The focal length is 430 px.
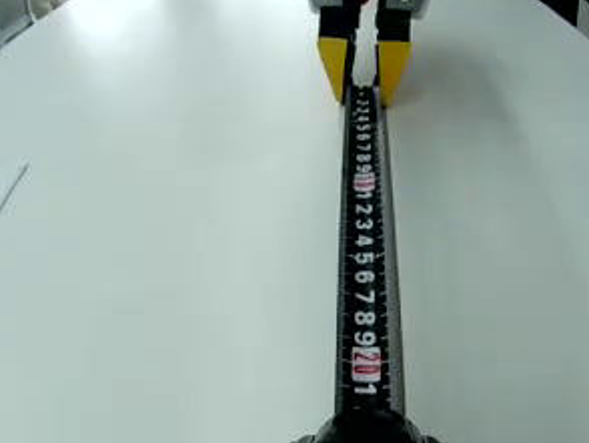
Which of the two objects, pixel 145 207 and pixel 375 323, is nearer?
pixel 375 323

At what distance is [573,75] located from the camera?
0.329m

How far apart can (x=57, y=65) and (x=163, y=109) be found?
370mm

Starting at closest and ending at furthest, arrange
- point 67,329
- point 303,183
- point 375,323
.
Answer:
point 375,323 → point 67,329 → point 303,183

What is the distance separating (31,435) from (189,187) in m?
0.164

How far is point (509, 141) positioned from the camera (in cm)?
25.1

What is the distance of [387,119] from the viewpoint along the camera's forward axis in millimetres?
278

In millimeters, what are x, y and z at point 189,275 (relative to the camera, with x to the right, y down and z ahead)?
(-52, 25, 205)

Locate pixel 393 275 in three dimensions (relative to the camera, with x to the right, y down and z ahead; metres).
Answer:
(0.043, 0.024, 0.182)

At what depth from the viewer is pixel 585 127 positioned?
0.863 ft

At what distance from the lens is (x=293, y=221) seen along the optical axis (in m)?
0.219

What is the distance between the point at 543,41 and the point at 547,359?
0.404 m

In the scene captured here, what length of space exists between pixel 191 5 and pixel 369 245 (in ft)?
1.968

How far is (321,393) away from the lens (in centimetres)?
15.2

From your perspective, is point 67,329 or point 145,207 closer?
point 67,329

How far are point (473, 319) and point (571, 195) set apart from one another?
0.376 feet

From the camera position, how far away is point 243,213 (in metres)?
0.230

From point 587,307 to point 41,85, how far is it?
64.7cm

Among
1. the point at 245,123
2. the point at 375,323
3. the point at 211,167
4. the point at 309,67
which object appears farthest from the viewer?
the point at 309,67

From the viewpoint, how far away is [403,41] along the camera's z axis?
0.256 m

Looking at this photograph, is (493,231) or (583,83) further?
(583,83)

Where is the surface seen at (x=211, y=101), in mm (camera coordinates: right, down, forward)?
(-69, -99, 333)

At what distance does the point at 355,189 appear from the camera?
8.55 inches
